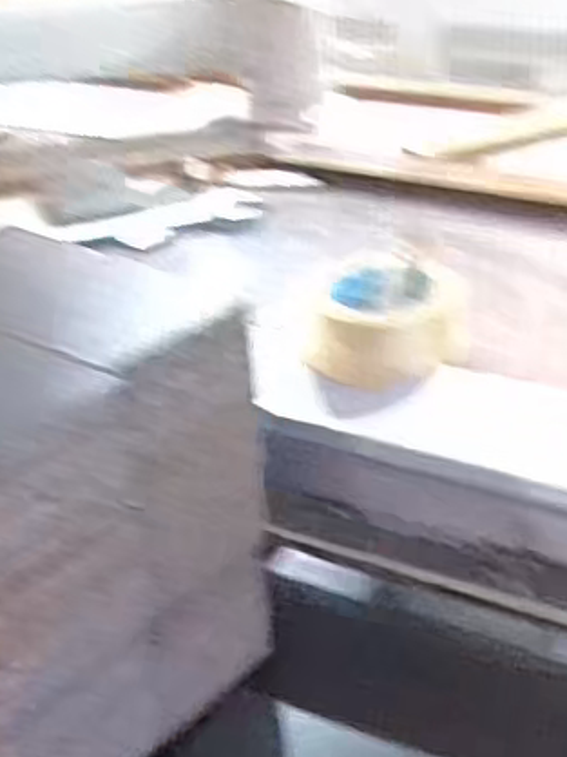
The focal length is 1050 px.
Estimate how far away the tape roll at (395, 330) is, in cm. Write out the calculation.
Opposite edges: (303, 322), (465, 322)
Real span ≈ 11.0 cm
Apparent span = 465 − 303 = 162 px
Distance = focal length × real span / apparent span = 1050 × 11.0 / 162 = 71.3 cm
